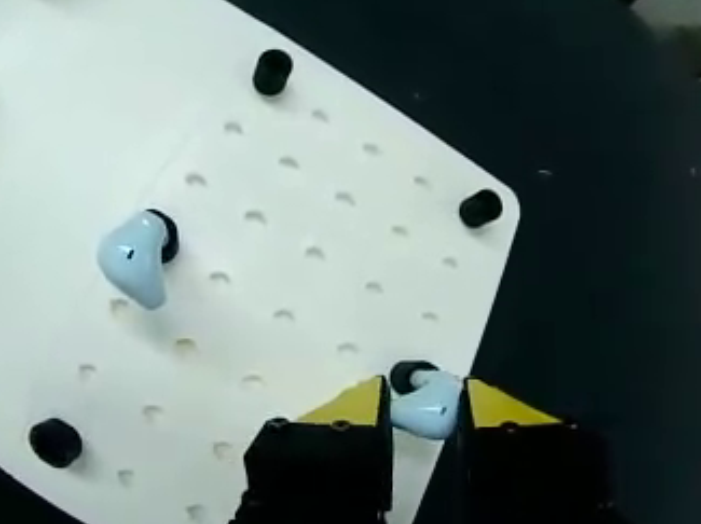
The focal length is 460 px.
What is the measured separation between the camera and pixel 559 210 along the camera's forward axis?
17.9 centimetres

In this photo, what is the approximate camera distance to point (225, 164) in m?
0.125

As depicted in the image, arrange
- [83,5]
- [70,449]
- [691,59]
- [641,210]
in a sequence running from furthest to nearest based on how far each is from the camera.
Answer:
[691,59]
[641,210]
[83,5]
[70,449]

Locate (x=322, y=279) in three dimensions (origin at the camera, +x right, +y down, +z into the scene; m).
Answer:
(-0.008, 0.005, 0.128)

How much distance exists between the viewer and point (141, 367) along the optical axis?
0.107 metres

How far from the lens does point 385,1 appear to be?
0.170 m

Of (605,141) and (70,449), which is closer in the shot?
(70,449)

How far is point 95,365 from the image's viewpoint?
103 mm

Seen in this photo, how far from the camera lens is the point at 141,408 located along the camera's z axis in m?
0.105

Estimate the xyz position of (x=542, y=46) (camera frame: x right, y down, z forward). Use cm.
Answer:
(9.8, -11.2, 20.2)

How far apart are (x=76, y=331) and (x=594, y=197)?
21.1 cm

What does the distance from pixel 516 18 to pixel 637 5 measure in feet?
1.837

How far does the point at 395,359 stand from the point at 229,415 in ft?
0.165

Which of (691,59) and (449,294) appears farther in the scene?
(691,59)

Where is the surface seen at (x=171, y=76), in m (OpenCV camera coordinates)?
(-0.056, -0.054, 0.123)

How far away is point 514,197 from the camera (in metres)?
0.160

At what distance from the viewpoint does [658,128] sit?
23.0cm

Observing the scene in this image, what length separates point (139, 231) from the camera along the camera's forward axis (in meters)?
0.084

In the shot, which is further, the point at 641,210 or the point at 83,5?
the point at 641,210

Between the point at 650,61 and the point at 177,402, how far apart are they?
341 mm

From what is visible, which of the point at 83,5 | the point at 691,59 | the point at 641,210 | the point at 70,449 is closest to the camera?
the point at 70,449
